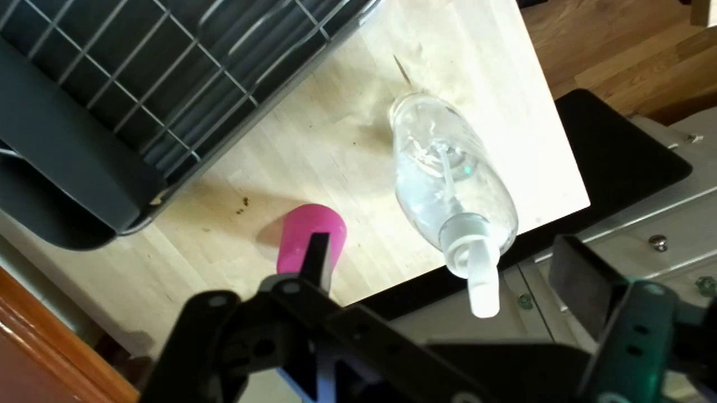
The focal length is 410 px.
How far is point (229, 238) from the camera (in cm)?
50.6
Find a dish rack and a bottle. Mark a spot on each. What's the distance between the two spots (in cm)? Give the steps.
Dish rack: at (170, 70), depth ≈ 37.4 cm
Bottle: at (451, 192), depth ≈ 26.7 cm
Gap in the image plane ≈ 25.9 cm
Depth gap = 37.4 - 26.7 = 10.7 cm
Straight-line distance = √(gap in the image plane² + depth gap²) = √(25.9² + 10.7²) = 28.0 cm
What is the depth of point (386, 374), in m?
0.077
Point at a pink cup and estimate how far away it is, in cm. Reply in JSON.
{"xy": [312, 219], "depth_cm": 45.8}
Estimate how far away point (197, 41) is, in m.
0.362
